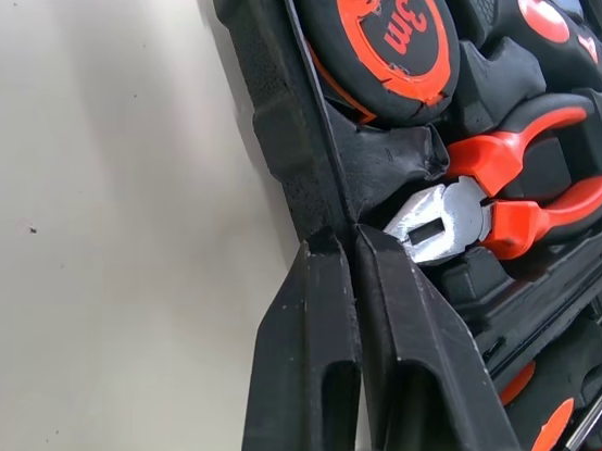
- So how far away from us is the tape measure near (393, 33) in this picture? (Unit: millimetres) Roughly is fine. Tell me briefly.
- About 108 mm from the camera.
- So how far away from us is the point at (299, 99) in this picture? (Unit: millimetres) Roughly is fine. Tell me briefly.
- About 94 mm from the camera.
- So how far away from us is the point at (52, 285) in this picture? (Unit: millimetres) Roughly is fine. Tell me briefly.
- About 90 mm from the camera.
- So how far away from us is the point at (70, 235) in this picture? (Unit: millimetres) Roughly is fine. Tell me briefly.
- About 92 mm from the camera.
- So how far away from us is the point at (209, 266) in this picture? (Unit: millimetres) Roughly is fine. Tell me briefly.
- About 106 mm from the camera.
